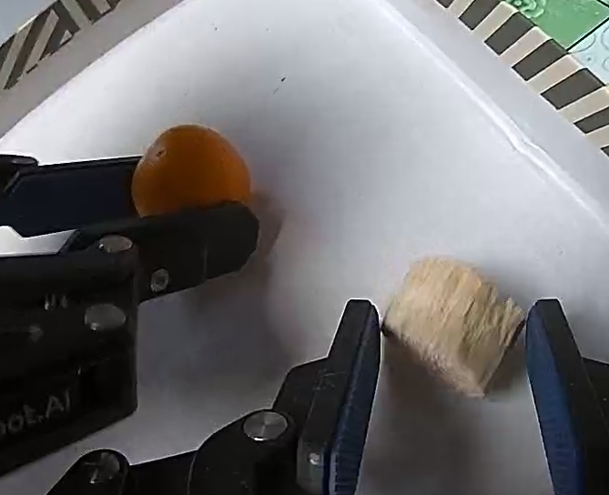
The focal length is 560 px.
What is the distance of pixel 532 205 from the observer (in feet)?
0.46

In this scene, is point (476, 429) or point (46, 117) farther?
point (46, 117)

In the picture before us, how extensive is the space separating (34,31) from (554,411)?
0.22 metres

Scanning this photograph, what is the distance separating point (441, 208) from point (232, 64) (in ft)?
0.32

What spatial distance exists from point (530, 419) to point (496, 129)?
0.08 m

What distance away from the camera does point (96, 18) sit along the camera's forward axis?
206 millimetres

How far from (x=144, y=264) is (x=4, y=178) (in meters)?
0.06

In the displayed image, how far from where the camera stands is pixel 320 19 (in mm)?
193

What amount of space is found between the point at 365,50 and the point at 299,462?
0.14 metres

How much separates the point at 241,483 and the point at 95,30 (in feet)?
0.65

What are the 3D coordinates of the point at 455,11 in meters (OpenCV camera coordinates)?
(0.043, -0.070, 0.151)

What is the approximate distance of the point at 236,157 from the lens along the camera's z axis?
0.16m

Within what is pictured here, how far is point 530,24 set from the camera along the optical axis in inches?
4.88

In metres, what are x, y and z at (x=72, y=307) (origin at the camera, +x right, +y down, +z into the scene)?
(-0.040, 0.011, 0.090)

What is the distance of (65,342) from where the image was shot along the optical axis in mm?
78

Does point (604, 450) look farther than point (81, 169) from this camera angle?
No

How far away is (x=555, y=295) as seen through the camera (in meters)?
0.13

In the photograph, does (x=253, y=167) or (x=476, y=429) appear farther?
(x=253, y=167)

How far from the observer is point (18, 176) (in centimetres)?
14.0

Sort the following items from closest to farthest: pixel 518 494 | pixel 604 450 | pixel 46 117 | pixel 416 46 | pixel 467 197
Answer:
1. pixel 604 450
2. pixel 518 494
3. pixel 467 197
4. pixel 416 46
5. pixel 46 117

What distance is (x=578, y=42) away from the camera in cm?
16.7

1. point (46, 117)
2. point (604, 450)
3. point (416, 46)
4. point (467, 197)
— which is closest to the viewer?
point (604, 450)

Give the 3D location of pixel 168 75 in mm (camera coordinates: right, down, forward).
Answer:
(-54, -63, 205)
